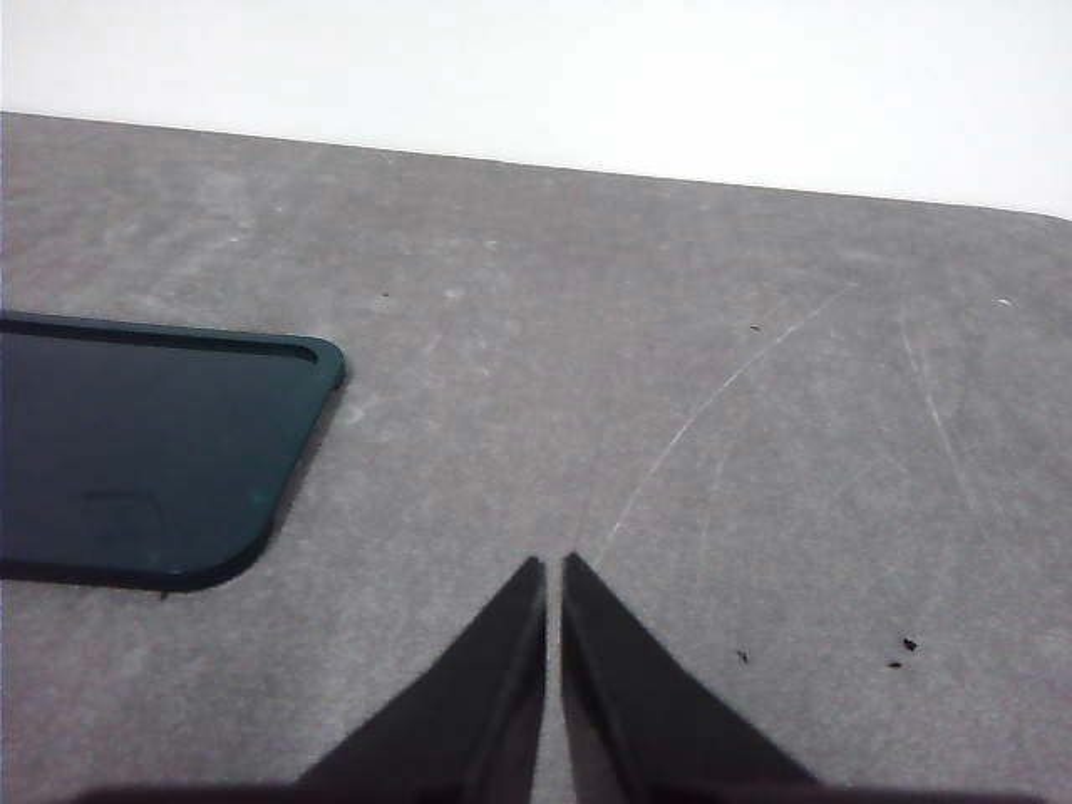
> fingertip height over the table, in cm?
About 11.4 cm.
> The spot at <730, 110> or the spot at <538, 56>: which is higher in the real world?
The spot at <538, 56>.
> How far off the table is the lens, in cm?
About 20.7 cm.
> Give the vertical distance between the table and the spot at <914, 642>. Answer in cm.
About 0.0 cm.
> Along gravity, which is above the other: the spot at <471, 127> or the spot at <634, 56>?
The spot at <634, 56>.
